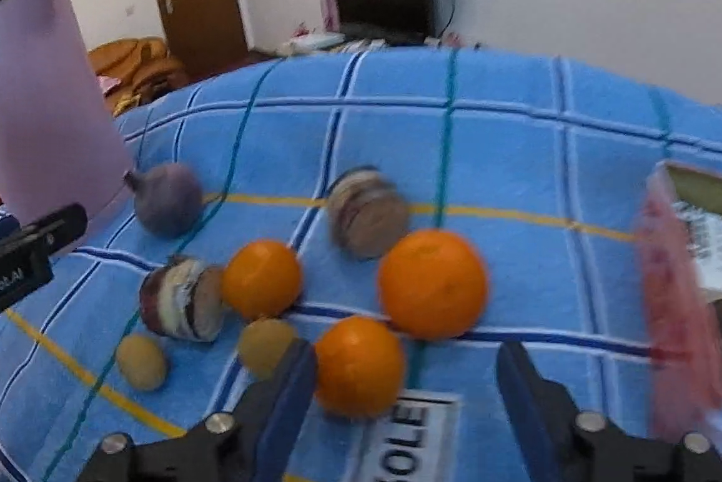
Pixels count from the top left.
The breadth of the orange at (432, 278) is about four centimetres.
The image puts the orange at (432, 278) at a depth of fourteen centimetres.
